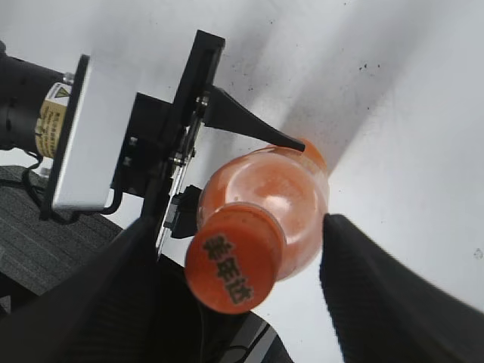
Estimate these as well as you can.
If the end effector wanted to touch the cap at pixel 233,261, how should it shift along each of its own axes?
Answer:
0.2 cm to the left, 0.0 cm down, 0.8 cm back
